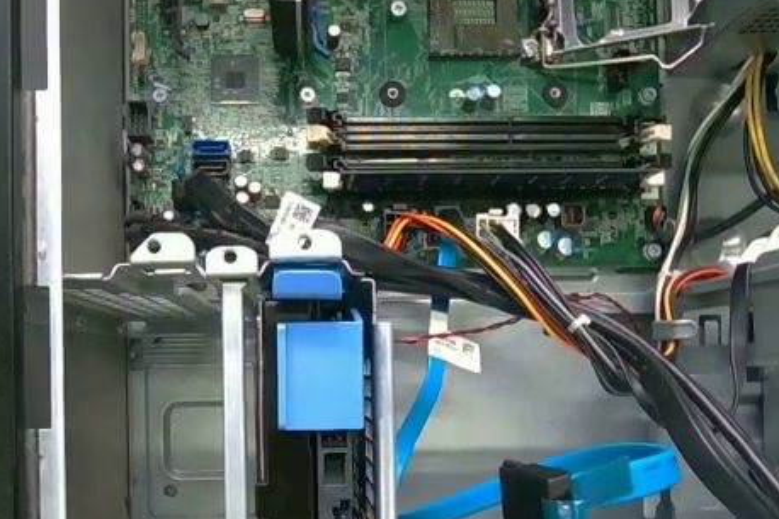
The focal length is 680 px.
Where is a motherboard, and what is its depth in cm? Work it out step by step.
Location: (363, 75)
Endpoints: (128, 103), (659, 103)
Span in pixels = 659 - 128 = 531 px
Actual span ≈ 24.0 cm
Distance = focal length * actual span / span in pixels = 680 * 24.0 / 531 = 30.7 cm
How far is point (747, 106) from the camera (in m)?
0.290
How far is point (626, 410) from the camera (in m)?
0.325
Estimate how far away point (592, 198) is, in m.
0.307
